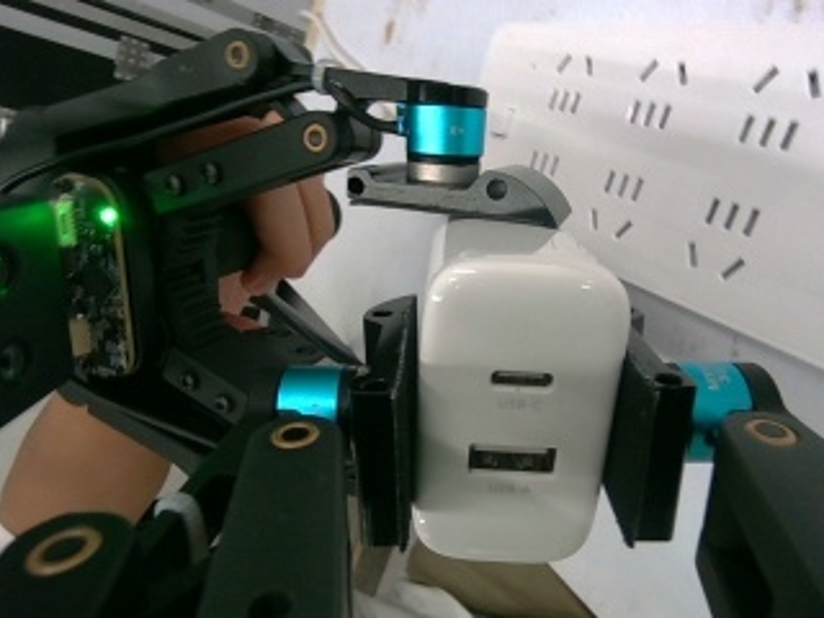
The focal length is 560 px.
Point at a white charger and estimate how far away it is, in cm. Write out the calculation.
Location: (526, 315)
Endpoints: (421, 385), (613, 404)
Size in the image = sqrt((613 - 421)^2 + (404 - 385)^2) = 193 px
Physical size: about 2.9 cm
Distance from the camera = focal length * physical size / size in the image = 560 * 2.9 / 193 = 8.4 cm
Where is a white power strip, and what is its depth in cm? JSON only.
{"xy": [755, 150], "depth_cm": 16.2}
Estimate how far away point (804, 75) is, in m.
0.153
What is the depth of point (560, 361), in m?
0.081
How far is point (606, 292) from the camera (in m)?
0.079
